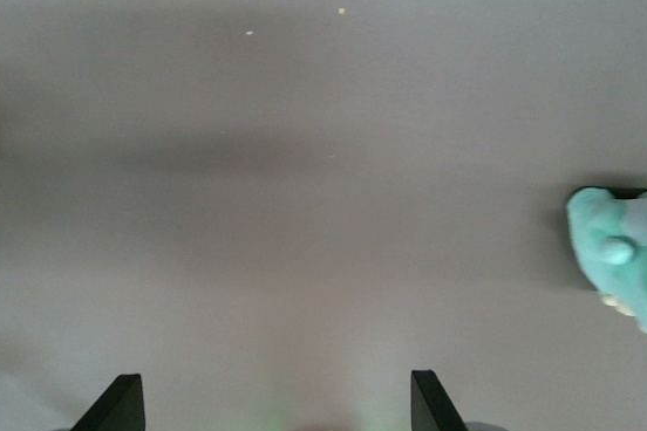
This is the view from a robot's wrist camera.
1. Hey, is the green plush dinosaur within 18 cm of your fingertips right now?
no
